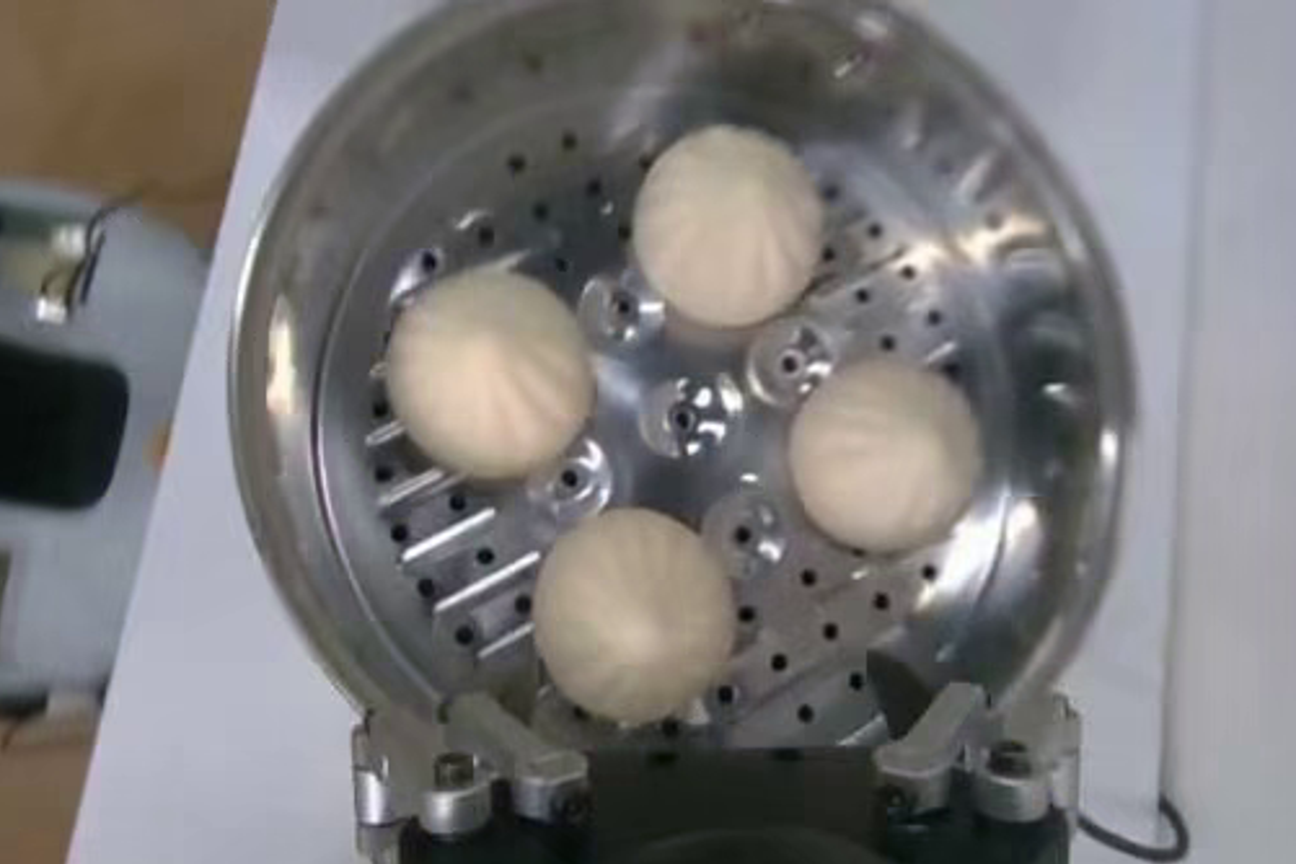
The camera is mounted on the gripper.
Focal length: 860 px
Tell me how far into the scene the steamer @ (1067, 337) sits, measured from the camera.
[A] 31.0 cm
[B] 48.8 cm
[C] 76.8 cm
A
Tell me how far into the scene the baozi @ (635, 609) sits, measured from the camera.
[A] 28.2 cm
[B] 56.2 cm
A
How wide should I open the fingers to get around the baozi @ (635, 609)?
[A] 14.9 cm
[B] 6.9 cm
B
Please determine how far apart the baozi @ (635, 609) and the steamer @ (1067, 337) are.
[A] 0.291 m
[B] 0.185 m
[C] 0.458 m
B
